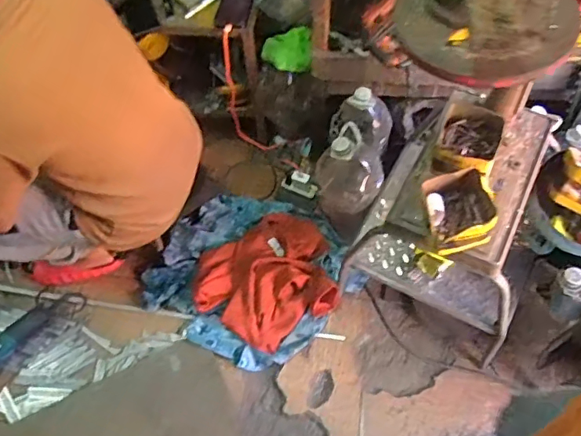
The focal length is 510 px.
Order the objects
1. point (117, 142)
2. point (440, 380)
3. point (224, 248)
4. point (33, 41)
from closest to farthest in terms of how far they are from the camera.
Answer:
point (33, 41) < point (117, 142) < point (440, 380) < point (224, 248)

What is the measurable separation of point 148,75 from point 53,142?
0.853 feet

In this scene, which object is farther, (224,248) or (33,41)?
(224,248)

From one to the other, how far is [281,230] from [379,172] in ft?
1.011

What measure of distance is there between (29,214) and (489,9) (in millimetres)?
948

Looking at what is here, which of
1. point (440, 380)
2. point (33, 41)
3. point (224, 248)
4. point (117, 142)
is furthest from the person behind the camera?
point (224, 248)

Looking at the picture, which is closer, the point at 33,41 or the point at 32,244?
the point at 33,41

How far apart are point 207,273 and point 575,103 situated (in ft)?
3.445

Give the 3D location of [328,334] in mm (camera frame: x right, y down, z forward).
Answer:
(99, 303, 1331)

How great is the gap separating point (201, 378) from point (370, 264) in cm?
49.5

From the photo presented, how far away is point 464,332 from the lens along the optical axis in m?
1.298

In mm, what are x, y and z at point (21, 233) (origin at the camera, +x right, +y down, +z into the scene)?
(-545, 32, 1120)

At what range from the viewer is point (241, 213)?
149.0cm

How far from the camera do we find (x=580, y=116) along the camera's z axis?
1.163m

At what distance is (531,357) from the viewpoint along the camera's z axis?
1212 millimetres

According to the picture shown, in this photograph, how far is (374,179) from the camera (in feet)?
4.280

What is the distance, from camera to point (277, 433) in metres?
1.221

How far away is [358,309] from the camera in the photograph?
1.354 metres

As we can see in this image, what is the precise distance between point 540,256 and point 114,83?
99.3 cm

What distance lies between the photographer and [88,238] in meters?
1.151

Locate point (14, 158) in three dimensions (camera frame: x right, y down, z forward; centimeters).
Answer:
(-46.0, -10.0, 92.5)

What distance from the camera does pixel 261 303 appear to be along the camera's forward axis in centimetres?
133.3

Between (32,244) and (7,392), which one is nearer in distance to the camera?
(32,244)
